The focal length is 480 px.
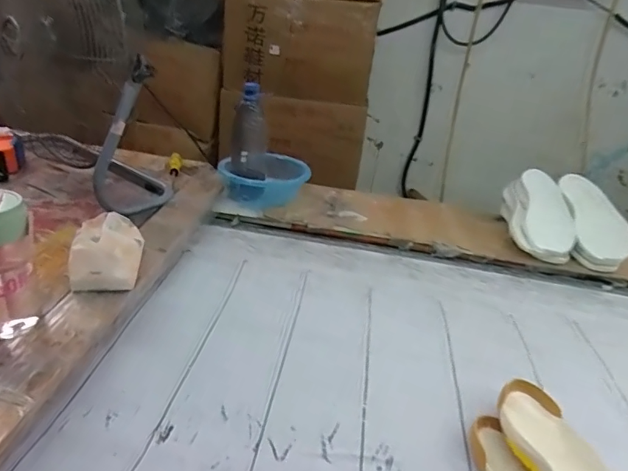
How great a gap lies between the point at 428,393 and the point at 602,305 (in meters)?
0.500

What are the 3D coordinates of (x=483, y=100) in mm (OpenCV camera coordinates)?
(727, -581, 2091)

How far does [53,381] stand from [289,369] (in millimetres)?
309

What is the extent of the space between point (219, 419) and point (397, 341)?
1.035 feet

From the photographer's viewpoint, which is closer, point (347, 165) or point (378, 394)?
point (378, 394)

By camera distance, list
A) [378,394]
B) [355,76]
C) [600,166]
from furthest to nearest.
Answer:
1. [600,166]
2. [355,76]
3. [378,394]

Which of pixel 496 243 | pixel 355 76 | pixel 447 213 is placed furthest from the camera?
pixel 355 76

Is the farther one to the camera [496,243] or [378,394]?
[496,243]

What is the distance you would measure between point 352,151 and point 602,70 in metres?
1.205

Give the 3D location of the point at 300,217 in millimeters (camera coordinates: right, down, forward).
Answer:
(-32, -41, 1083)

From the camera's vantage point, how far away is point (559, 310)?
3.039 ft

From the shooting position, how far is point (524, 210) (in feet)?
3.706

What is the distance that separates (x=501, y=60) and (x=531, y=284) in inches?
57.95

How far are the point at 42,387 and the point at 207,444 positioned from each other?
202 mm

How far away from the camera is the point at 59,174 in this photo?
115.5cm

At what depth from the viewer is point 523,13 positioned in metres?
2.091

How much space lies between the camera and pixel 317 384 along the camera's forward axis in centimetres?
67.2

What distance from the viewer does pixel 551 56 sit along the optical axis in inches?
82.35

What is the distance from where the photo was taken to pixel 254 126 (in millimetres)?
1084

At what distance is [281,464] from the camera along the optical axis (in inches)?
21.68

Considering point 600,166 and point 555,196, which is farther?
point 600,166

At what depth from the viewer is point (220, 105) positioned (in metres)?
2.076

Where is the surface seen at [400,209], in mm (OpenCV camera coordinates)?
(223, -69, 1246)
